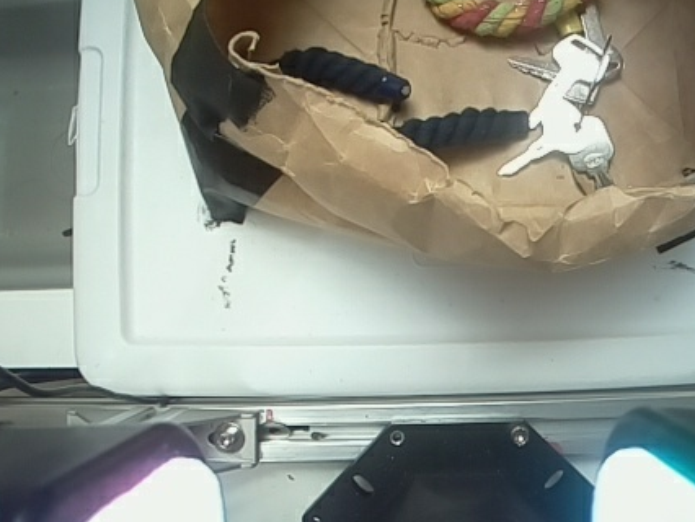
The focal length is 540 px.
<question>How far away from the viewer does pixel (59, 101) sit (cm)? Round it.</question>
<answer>It's 33 centimeters away.</answer>
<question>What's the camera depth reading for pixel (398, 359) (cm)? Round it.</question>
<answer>About 28 centimeters.</answer>
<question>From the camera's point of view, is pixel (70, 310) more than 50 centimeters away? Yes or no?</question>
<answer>no</answer>
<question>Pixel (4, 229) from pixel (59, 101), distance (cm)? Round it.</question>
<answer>Looks like 8 centimeters.</answer>
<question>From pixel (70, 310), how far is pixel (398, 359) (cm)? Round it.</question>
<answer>Just about 19 centimeters.</answer>
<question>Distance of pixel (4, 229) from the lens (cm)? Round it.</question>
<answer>Estimated at 33 centimeters.</answer>
